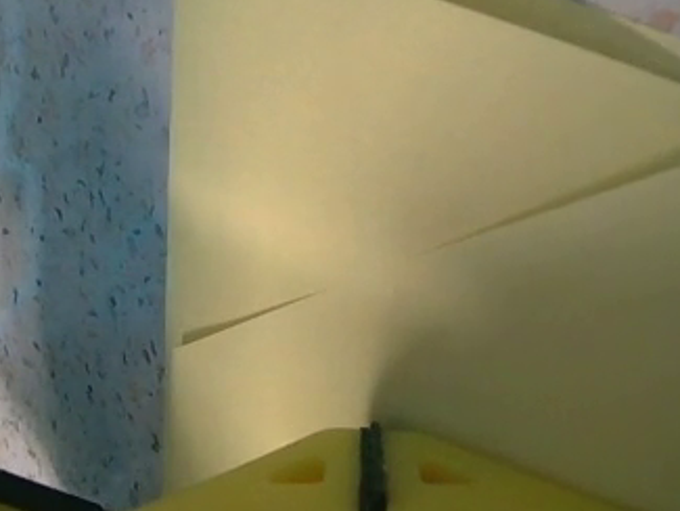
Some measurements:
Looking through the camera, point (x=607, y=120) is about 66 mm away.
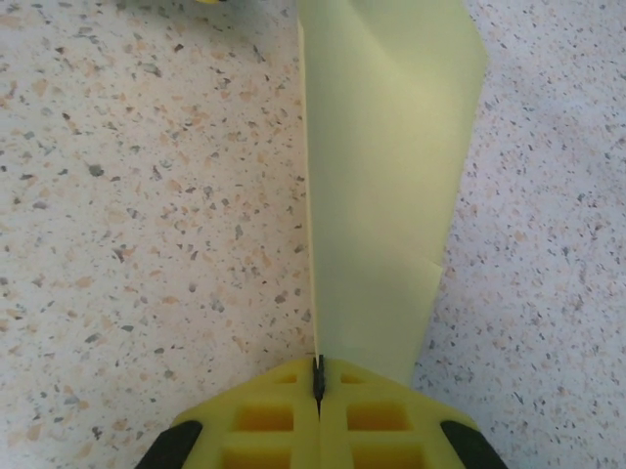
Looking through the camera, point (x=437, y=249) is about 142 mm away.
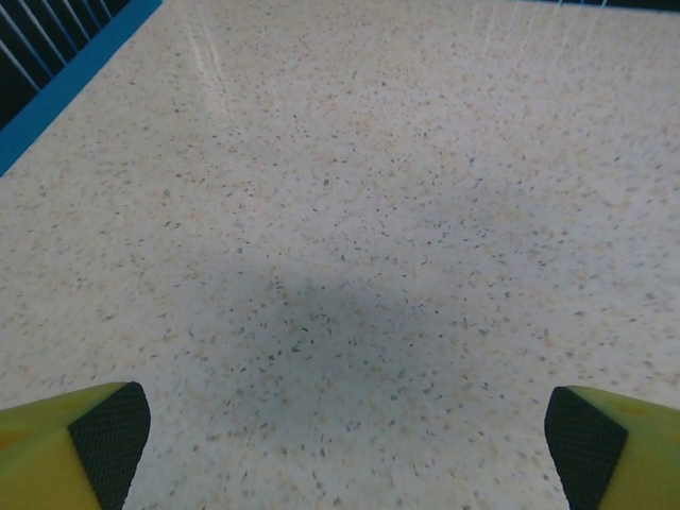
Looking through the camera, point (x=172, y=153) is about 289 mm away.
